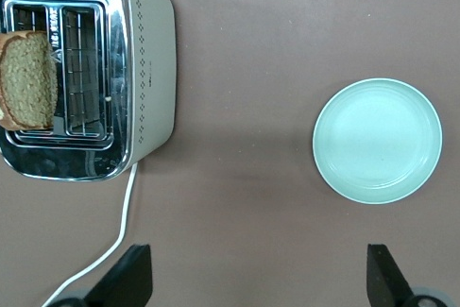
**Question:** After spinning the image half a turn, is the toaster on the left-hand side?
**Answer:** No

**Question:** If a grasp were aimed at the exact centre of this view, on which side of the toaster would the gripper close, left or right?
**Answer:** Right

